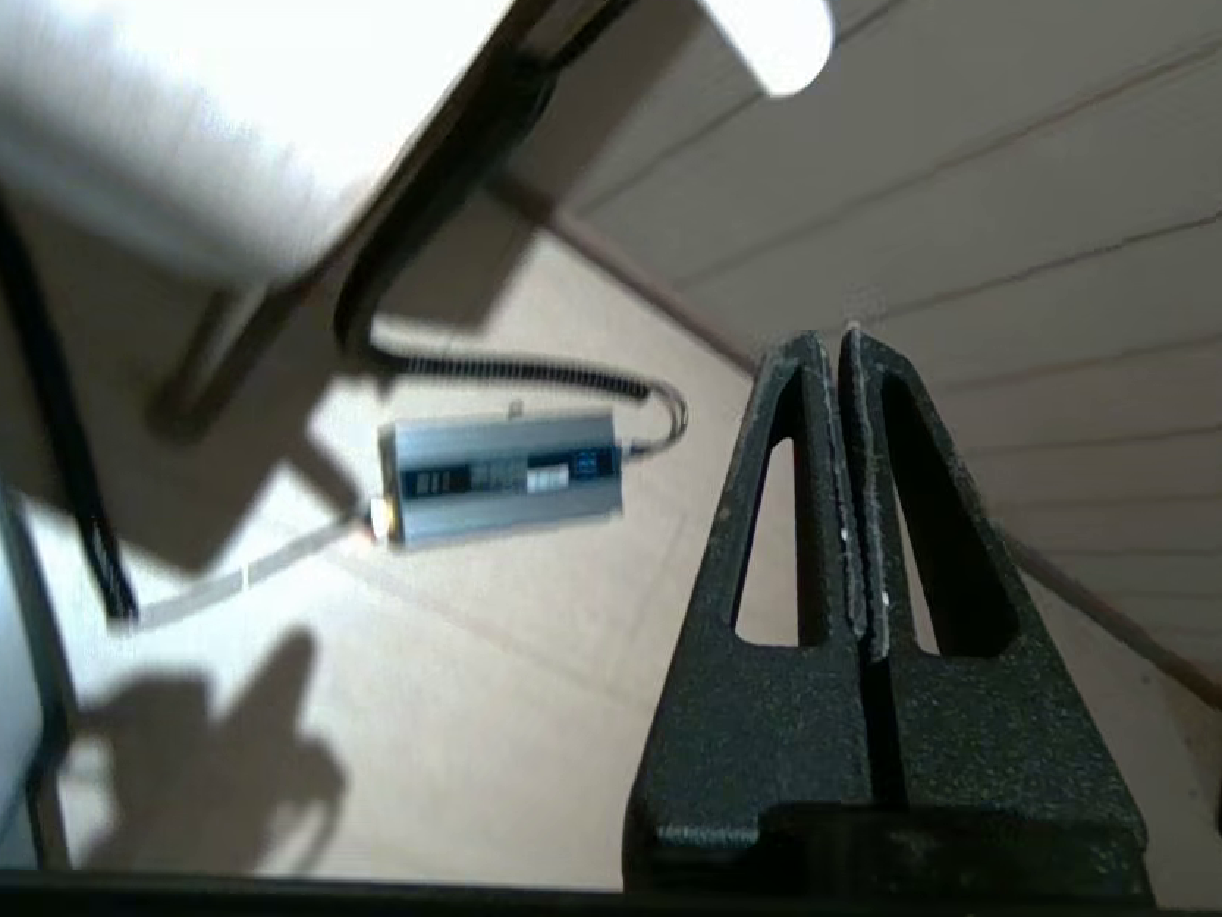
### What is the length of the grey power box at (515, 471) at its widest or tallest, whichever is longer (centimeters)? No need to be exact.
roughly 25 centimeters

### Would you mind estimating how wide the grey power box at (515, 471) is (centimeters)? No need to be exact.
roughly 11 centimeters

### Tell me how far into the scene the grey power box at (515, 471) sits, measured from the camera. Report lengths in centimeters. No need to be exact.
roughly 100 centimeters

